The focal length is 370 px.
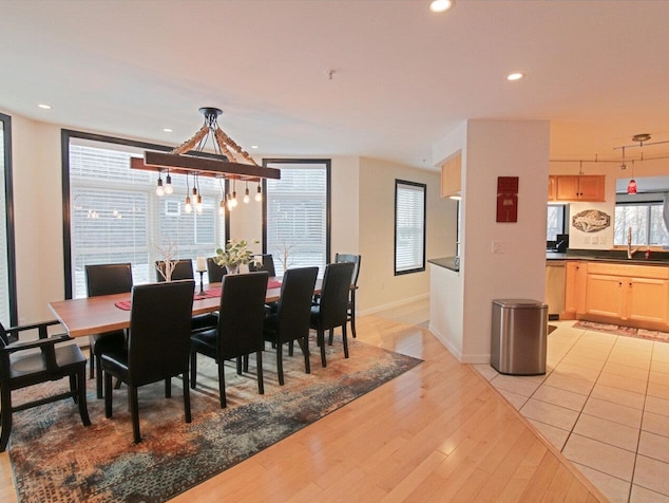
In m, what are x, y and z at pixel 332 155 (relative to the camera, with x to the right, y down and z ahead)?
(-0.02, -1.44, 5.57)

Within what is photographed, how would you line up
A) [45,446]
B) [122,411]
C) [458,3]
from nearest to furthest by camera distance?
[458,3] → [45,446] → [122,411]

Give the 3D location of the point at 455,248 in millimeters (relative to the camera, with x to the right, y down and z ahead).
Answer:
(2587, -56, 7898)

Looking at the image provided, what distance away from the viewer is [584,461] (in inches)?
86.3

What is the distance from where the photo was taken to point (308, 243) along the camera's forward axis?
5.76 metres

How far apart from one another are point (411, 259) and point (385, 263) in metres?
0.87

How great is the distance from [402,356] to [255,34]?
3224 millimetres

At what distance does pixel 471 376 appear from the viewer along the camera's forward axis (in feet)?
11.3

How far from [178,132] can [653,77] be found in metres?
4.42

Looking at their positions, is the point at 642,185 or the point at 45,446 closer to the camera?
the point at 45,446

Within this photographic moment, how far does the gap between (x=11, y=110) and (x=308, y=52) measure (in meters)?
3.14

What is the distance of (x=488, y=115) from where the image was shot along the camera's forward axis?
3.49 meters

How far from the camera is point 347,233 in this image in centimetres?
567

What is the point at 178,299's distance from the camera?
2479 millimetres

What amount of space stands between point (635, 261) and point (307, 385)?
15.2ft

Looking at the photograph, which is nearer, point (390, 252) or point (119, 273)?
point (119, 273)

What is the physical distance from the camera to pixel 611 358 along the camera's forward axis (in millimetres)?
3888

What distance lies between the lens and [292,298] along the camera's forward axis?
3318 millimetres

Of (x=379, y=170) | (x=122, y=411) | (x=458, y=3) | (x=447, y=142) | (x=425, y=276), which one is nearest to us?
(x=458, y=3)

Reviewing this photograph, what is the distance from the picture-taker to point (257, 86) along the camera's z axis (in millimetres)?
2830

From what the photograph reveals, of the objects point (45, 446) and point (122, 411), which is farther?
point (122, 411)

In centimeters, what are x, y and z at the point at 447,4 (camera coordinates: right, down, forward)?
(53, -116, 174)

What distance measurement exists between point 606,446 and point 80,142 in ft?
18.2
